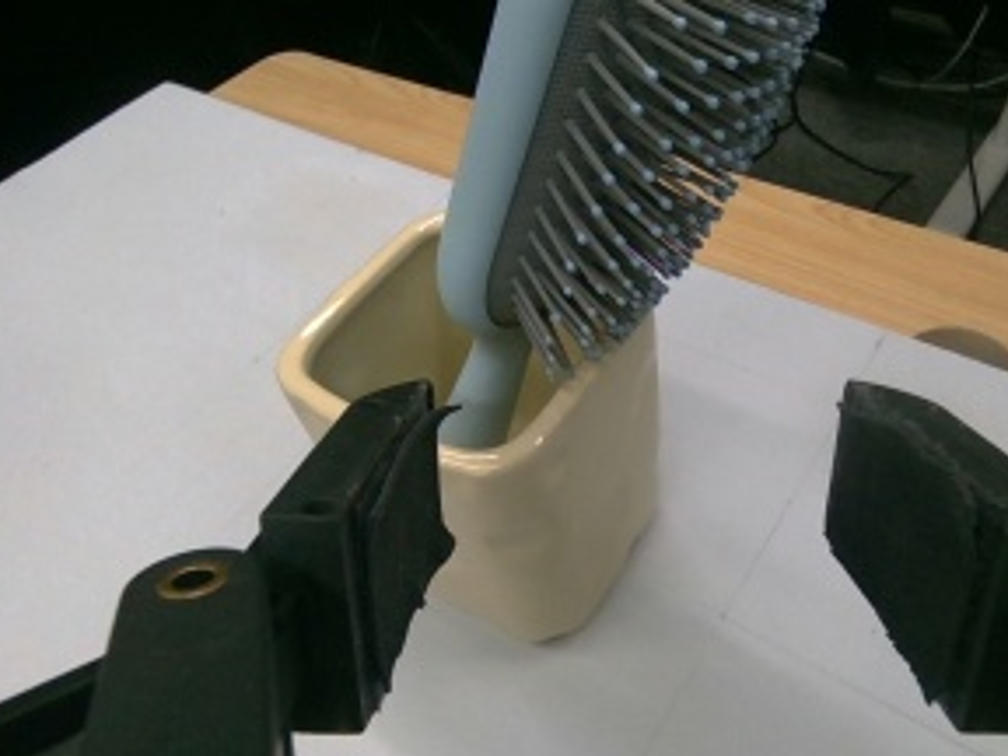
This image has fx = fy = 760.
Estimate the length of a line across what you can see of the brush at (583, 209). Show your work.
True span ~ 5.4 cm
Endpoints: (455, 178), (703, 238)
Span in pixels = sqrt((703 - 455)**2 + (238 - 178)**2) = 255 px
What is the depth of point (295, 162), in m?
0.45
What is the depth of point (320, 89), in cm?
54.9
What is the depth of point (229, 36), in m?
1.21
